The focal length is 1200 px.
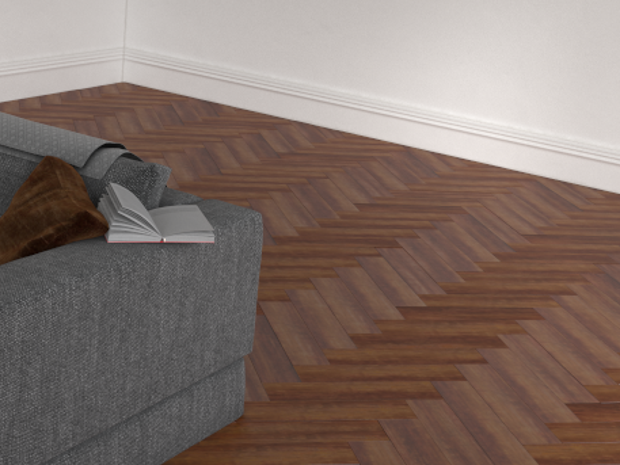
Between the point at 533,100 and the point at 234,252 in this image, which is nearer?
the point at 234,252

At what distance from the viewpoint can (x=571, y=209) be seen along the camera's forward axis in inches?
249

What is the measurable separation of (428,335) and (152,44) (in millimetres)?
4396

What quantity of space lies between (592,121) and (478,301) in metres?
2.31

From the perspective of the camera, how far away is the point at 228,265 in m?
3.36

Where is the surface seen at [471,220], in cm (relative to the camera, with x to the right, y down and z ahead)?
(79, -6, 593)

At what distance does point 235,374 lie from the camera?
355 cm

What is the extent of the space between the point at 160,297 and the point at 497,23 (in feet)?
14.1

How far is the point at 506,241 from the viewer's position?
5.65 meters

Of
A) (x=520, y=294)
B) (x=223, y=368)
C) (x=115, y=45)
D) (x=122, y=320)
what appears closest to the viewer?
(x=122, y=320)

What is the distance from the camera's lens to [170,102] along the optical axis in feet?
25.8

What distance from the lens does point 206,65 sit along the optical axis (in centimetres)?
799

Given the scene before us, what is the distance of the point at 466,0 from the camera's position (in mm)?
6975

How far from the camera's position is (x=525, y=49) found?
685cm

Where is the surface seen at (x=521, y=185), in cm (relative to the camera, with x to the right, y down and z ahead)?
(117, -26, 670)

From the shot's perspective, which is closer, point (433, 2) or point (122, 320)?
point (122, 320)

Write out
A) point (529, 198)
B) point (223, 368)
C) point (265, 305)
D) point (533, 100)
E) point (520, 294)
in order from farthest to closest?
point (533, 100) → point (529, 198) → point (520, 294) → point (265, 305) → point (223, 368)

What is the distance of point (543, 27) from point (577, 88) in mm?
392

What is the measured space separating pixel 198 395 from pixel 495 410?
40.6 inches

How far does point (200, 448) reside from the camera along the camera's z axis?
3420 millimetres

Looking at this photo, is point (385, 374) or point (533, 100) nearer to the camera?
point (385, 374)

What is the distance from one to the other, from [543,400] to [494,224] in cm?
201

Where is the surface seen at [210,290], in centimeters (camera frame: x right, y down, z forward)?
(-27, 16, 331)
